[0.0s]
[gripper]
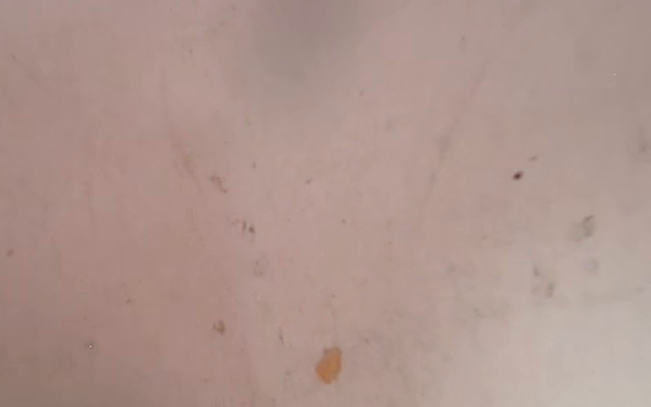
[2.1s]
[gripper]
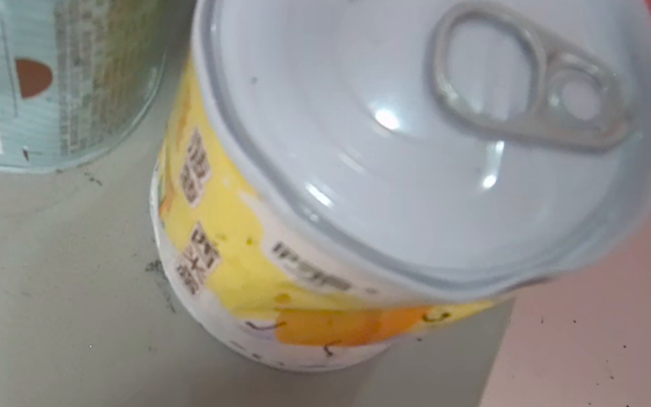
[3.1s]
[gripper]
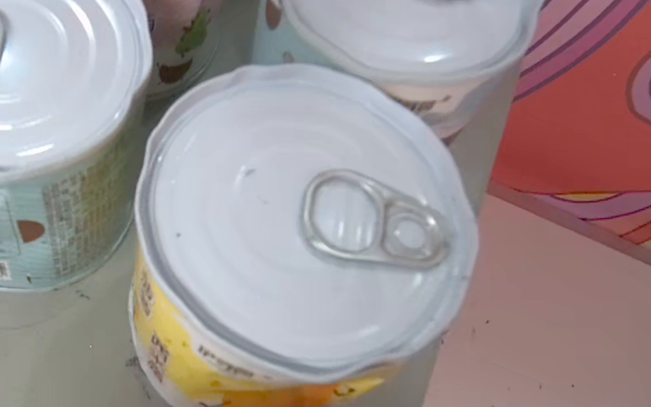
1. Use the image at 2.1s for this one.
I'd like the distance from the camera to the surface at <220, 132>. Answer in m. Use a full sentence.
Measured from the camera, the surface at <220, 132> is 0.083 m away.
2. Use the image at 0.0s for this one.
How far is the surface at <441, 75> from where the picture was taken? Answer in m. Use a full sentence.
The image puts the surface at <441, 75> at a depth of 0.147 m.
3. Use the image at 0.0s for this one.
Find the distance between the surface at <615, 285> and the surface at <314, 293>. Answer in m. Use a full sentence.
Taking depth into account, the surface at <615, 285> and the surface at <314, 293> are 0.068 m apart.
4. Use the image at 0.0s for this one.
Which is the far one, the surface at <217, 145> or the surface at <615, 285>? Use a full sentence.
For the surface at <217, 145> versus the surface at <615, 285>, the deeper object is the surface at <615, 285>.
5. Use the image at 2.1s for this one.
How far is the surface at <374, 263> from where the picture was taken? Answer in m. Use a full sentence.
The surface at <374, 263> appears at a camera distance of 0.084 m.
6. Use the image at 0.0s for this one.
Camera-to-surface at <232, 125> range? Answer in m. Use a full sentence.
The distance from the camera to the surface at <232, 125> is 0.132 m.
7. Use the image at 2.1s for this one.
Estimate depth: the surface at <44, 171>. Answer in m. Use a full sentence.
From where the picture was taken, the surface at <44, 171> is about 0.129 m away.
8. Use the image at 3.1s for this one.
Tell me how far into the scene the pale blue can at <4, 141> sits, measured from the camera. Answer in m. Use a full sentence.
The pale blue can at <4, 141> appears at a camera distance of 0.118 m.
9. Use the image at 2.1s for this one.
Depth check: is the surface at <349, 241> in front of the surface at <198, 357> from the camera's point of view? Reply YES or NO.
YES
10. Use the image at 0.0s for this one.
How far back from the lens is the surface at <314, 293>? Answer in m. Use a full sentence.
The camera sees the surface at <314, 293> at a depth of 0.135 m.
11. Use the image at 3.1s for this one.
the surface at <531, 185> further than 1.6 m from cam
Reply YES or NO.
NO
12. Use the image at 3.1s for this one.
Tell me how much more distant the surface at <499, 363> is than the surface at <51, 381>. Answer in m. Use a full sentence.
From the camera, the surface at <499, 363> is more distant than the surface at <51, 381> by 0.478 m.
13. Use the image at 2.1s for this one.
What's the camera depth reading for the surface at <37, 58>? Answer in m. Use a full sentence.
From the lens, the surface at <37, 58> is about 0.096 m away.
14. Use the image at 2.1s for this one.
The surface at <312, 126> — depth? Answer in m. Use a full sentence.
Seen from the camera, the surface at <312, 126> lies at a depth of 0.091 m.
